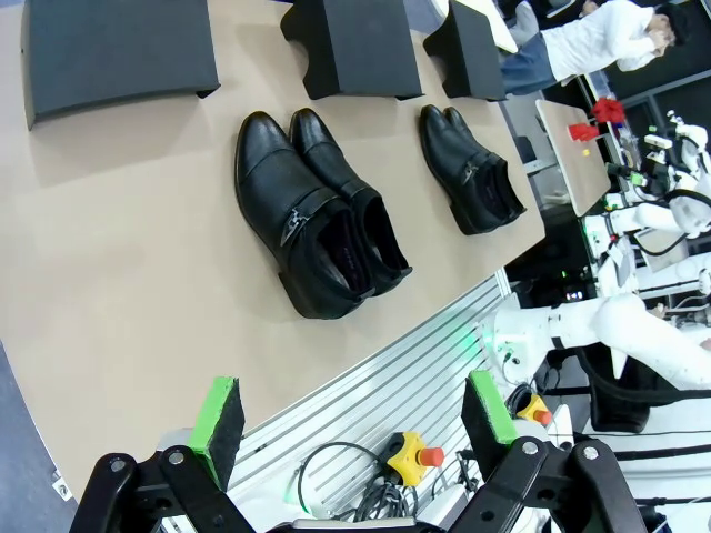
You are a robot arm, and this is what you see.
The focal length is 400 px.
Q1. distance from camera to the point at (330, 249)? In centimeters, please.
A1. 45.7 centimeters

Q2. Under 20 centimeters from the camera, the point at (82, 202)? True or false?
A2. false

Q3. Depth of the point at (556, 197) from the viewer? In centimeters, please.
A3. 328.1 centimeters

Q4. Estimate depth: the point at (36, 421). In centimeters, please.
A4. 27.6 centimeters

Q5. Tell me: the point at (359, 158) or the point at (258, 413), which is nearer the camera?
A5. the point at (258, 413)

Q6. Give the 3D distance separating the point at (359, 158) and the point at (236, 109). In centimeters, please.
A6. 21.5 centimeters

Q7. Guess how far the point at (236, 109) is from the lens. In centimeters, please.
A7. 48.8 centimeters

